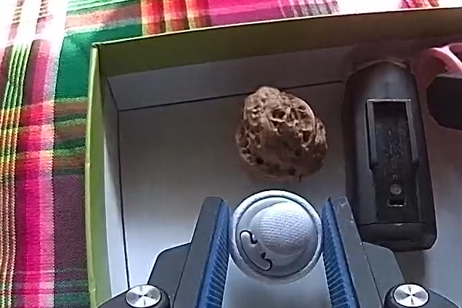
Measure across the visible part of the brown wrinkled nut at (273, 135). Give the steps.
True span ~ 2.8 cm
Edge pixels: (237, 127), (327, 147)
Span in pixels = sqrt((327 - 237)**2 + (147 - 127)**2) = 92 px
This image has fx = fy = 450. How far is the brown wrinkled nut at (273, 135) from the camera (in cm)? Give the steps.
Distance from the camera = focal length * true span / span in pixels = 450 * 2.8 / 92 = 13.7 cm
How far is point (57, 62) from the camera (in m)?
0.170
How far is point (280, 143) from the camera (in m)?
0.126
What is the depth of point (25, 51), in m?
0.173
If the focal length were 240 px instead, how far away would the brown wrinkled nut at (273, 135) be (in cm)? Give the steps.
Distance from the camera = focal length * true span / span in pixels = 240 * 2.8 / 92 = 7.3 cm
